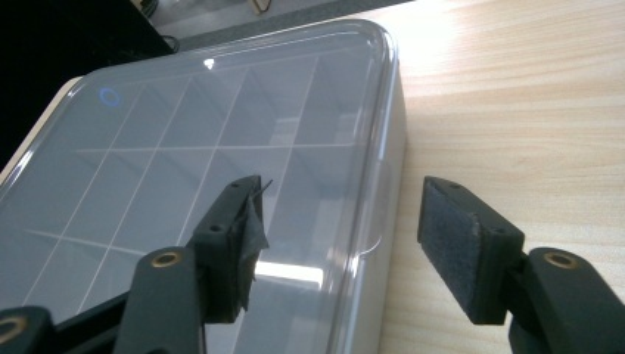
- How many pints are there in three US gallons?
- There are 24 pints in three US gallons.
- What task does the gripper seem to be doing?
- Gripping the edge of a compartment case
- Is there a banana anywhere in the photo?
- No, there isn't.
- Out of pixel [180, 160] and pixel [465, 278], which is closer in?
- Pixel [465, 278]
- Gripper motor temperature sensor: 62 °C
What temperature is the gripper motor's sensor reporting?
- The gripper motor's sensor is reporting 62 °C.
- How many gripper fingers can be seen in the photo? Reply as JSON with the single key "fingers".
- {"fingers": 2}
